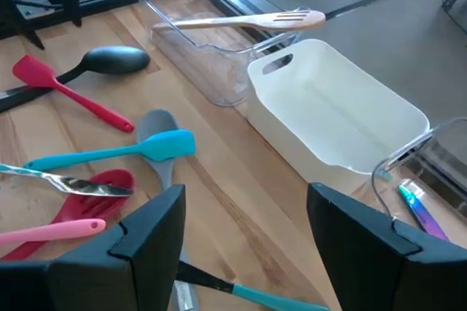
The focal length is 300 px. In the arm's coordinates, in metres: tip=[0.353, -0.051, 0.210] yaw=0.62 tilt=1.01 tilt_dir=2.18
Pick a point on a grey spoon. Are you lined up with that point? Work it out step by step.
Grey spoon: at (157, 122)
Going straight down, the gripper lands at: (231, 308)
Offset right in the image ≈ -0.095 m
Offset up in the image ≈ 0.208 m
Image right, in the arm's axes = (cos(yaw), sin(yaw)) = (cos(0.62), sin(0.62)) = (0.814, 0.581)
Image up, in the arm's axes = (-sin(yaw), cos(yaw)) = (-0.581, 0.814)
Move = offset right × image right + offset up × image up = -0.095 × (0.814, 0.581) + 0.208 × (-0.581, 0.814) = (-0.198, 0.114) m
New position = tip + move = (0.353, -0.051) + (-0.198, 0.114) = (0.155, 0.063) m
Length of the move = √((-0.198)² + 0.114²) = 0.228 m
Lined up (within 0.02 m)? 0.228 ≥ 0.02, so no
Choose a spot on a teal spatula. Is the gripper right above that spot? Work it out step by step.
Teal spatula: at (169, 144)
Going straight down, the gripper lands at: (231, 308)
Offset right in the image ≈ -0.074 m
Offset up in the image ≈ 0.167 m
Image right, in the arm's axes = (cos(yaw), sin(yaw)) = (cos(0.62), sin(0.62)) = (0.814, 0.581)
Image up, in the arm's axes = (-sin(yaw), cos(yaw)) = (-0.581, 0.814)
Move = offset right × image right + offset up × image up = -0.074 × (0.814, 0.581) + 0.167 × (-0.581, 0.814) = (-0.157, 0.093) m
New position = tip + move = (0.353, -0.051) + (-0.157, 0.093) = (0.196, 0.042) m
Length of the move = √((-0.157)² + 0.093²) = 0.182 m
Lined up (within 0.02 m)? 0.182 ≥ 0.02, so no
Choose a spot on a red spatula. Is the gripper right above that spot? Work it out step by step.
Red spatula: at (32, 71)
Going straight down, the gripper lands at: (231, 308)
Offset right in the image ≈ -0.278 m
Offset up in the image ≈ 0.288 m
Image right, in the arm's axes = (cos(yaw), sin(yaw)) = (cos(0.62), sin(0.62)) = (0.814, 0.581)
Image up, in the arm's axes = (-sin(yaw), cos(yaw)) = (-0.581, 0.814)
Move = offset right × image right + offset up × image up = -0.278 × (0.814, 0.581) + 0.288 × (-0.581, 0.814) = (-0.394, 0.073) m
New position = tip + move = (0.353, -0.051) + (-0.394, 0.073) = (-0.041, 0.022) m
Length of the move = √((-0.394)² + 0.073²) = 0.401 m
Lined up (within 0.02 m)? 0.401 ≥ 0.02, so no
